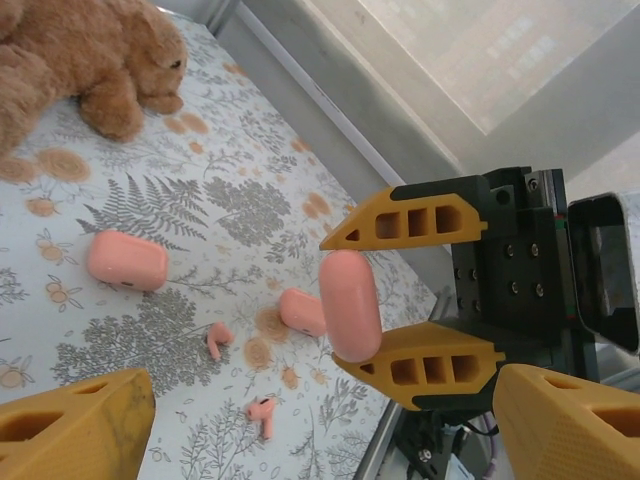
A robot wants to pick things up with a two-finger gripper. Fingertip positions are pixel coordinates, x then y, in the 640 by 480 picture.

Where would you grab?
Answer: [[195, 337], [241, 342]]

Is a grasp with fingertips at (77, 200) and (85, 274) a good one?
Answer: No

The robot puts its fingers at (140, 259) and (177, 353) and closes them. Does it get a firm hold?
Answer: No

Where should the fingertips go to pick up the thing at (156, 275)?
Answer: [[66, 246], [177, 281]]

